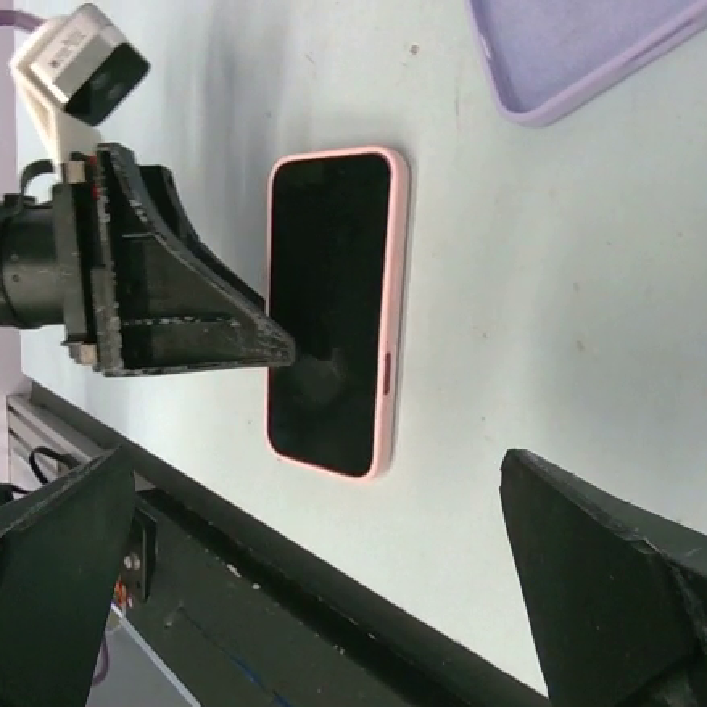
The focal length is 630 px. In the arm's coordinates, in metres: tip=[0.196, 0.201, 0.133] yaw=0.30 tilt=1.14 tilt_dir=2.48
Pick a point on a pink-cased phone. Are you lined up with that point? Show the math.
Pink-cased phone: pixel (396, 240)
Spot straight below the gripper: (576, 427)
Error right in the picture ~ -0.077 m
Error up in the picture ~ 0.076 m
Picture right, in the arm's axes = (cos(yaw), sin(yaw)) = (cos(0.30), sin(0.30)) = (0.955, 0.296)
Picture up, in the arm's axes = (-sin(yaw), cos(yaw)) = (-0.296, 0.955)
Move = error right * picture right + error up * picture up = -0.077 * (0.955, 0.296) + 0.076 * (-0.296, 0.955) = (-0.096, 0.050) m
Goal = tip + move = (0.196, 0.201) + (-0.096, 0.050) = (0.100, 0.251) m
Length of the move = sqrt((-0.096)**2 + 0.050**2) = 0.108 m
Lined up (within 0.02 m)? 0.108 >= 0.02, so no
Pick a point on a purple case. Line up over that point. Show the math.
Purple case: pixel (553, 52)
Spot straight below the gripper: (576, 427)
Error right in the picture ~ -0.004 m
Error up in the picture ~ 0.130 m
Picture right, in the arm's axes = (cos(yaw), sin(yaw)) = (cos(0.30), sin(0.30)) = (0.955, 0.296)
Picture up, in the arm's axes = (-sin(yaw), cos(yaw)) = (-0.296, 0.955)
Move = error right * picture right + error up * picture up = -0.004 * (0.955, 0.296) + 0.130 * (-0.296, 0.955) = (-0.042, 0.123) m
Goal = tip + move = (0.196, 0.201) + (-0.042, 0.123) = (0.154, 0.324) m
Length of the move = sqrt((-0.042)**2 + 0.123**2) = 0.130 m
Already lined up (within 0.02 m)? 0.130 >= 0.02, so no
